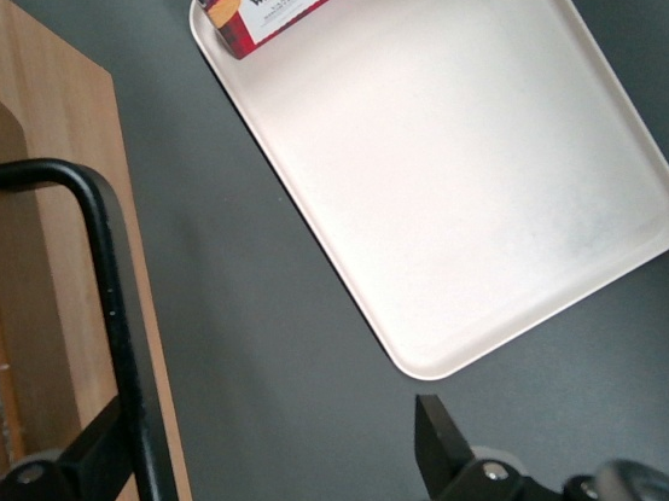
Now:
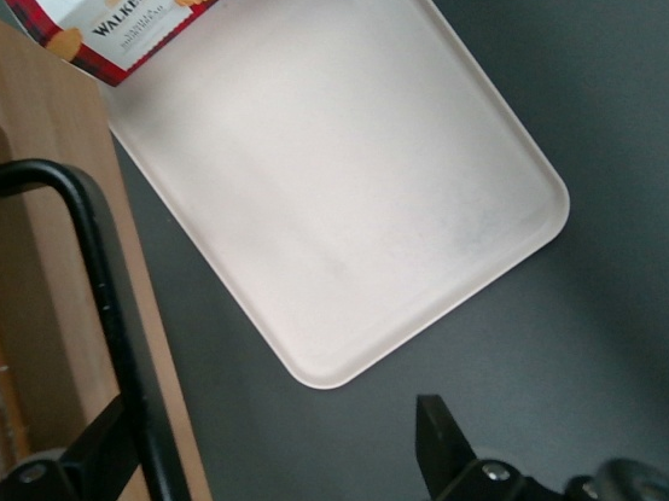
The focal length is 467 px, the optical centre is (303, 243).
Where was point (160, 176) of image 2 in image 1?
[276, 154]
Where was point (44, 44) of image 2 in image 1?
[209, 6]
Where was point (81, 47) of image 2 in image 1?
[234, 14]
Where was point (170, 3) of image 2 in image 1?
out of view
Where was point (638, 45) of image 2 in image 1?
out of view
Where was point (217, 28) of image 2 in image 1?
[350, 10]
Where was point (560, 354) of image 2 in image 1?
[662, 363]
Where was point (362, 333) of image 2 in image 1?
[467, 328]
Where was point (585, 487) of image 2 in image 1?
on the gripper
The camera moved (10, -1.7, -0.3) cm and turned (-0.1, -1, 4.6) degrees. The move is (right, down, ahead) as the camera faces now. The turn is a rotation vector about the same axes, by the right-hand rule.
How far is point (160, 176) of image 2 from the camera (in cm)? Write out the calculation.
Match in image 1: (276, 154)
Lens distortion: small
With the camera's turn undone = (276, 154) rotated by (0.1, 1, -4.6) degrees = (277, 155)
Shift in x = 277 - 160 = 117 px
Pixels from centre = 277 - 303 = -26 px
Depth = (focal length * move right - pixels from centre * move ahead) / shift = (467 * 10 - (-26) * (-0.3)) / 117 = (4670 - 7.8) / 117 = 4662.2 / 117 = 39.8 cm
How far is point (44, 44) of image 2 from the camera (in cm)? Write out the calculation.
Match in image 1: (209, 6)
Lens distortion: small
With the camera's turn undone = (209, 6) rotated by (0.1, 1, -4.6) degrees = (199, 14)
Shift in x = 199 - 44 = 155 px
Pixels from centre = 199 - 303 = -104 px
Depth = (focal length * move right - pixels from centre * move ahead) / shift = (467 * 10 - (-104) * (-0.3)) / 155 = (4670 - 31.2) / 155 = 4638.8 / 155 = 29.9 cm
